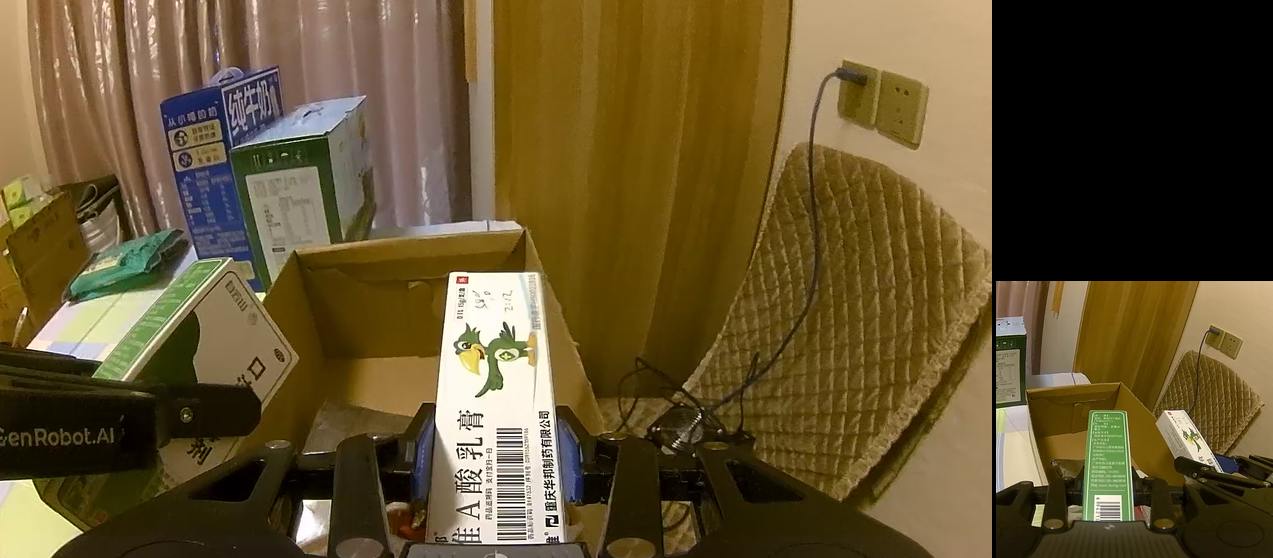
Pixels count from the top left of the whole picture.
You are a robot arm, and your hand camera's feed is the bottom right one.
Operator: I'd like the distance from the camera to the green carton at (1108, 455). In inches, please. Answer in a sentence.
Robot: Seen from the camera, the green carton at (1108, 455) lies at a depth of 4.7 inches.
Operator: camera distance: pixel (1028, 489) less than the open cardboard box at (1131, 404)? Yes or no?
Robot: Yes.
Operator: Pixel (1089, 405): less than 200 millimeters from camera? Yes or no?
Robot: No.
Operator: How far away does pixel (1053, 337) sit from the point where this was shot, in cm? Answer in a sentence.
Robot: From where the picture was taken, pixel (1053, 337) is about 90.7 centimeters away.
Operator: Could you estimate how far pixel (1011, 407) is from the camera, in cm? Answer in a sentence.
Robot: Pixel (1011, 407) sits 43.3 centimeters from the camera.
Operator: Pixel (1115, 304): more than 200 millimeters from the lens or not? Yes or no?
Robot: Yes.
